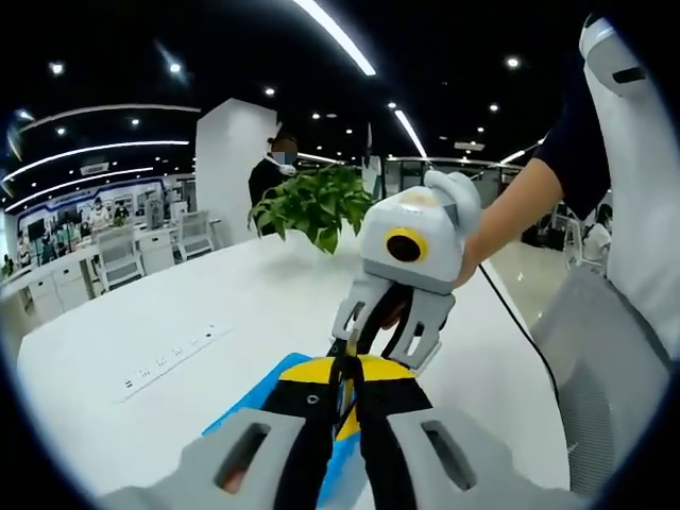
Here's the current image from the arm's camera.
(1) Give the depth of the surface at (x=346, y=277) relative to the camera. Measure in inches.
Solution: Looks like 25.2 inches.
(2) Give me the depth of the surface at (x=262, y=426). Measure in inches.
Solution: Roughly 1.9 inches.
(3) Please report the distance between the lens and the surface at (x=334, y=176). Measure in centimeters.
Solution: Approximately 69.2 centimeters.
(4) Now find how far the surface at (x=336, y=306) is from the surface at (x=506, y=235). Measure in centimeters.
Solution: 36.6 centimeters or so.
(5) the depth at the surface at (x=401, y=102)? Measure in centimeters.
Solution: The camera is 329.5 centimeters from the surface at (x=401, y=102).
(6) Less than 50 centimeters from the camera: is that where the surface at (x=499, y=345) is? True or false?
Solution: True.
